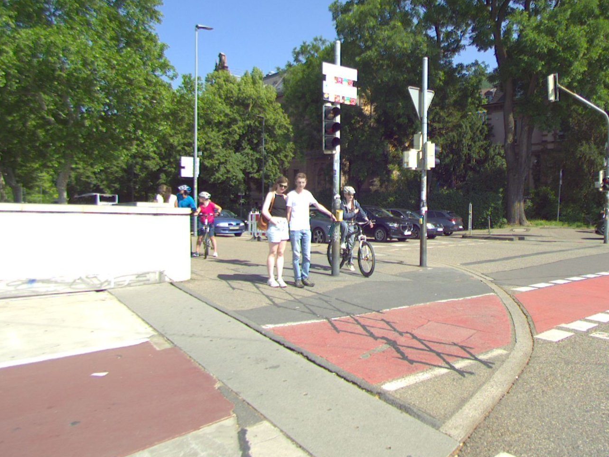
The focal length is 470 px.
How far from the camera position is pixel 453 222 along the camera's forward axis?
2502 cm

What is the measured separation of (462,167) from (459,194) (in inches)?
477

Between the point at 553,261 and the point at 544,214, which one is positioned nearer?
the point at 553,261

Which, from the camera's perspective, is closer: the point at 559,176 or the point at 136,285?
the point at 136,285

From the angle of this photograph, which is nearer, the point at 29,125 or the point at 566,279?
the point at 566,279

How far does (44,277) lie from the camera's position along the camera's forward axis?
649 centimetres

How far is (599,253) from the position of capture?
46.5 feet

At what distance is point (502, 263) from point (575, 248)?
247 inches

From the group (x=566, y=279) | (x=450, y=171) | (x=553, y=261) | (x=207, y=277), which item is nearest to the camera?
(x=207, y=277)

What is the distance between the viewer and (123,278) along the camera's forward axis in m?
7.00

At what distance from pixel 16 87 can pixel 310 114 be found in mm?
17624

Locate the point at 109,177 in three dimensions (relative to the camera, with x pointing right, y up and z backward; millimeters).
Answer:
(-25560, 6615, -65899)

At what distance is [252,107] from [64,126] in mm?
23902

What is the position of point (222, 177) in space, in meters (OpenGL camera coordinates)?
(-7.58, 4.69, -45.33)

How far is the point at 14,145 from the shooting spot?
3308 cm

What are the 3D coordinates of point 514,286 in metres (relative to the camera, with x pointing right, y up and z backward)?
(3.83, -1.02, -8.31)

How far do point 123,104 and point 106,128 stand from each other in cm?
419

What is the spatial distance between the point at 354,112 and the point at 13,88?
19714 mm

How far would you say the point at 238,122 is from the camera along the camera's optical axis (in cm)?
4599

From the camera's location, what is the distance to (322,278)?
874 centimetres

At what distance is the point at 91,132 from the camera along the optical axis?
94.9ft

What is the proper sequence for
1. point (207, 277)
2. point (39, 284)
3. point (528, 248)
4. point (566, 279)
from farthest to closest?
1. point (528, 248)
2. point (566, 279)
3. point (207, 277)
4. point (39, 284)

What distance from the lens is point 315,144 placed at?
34.5 metres
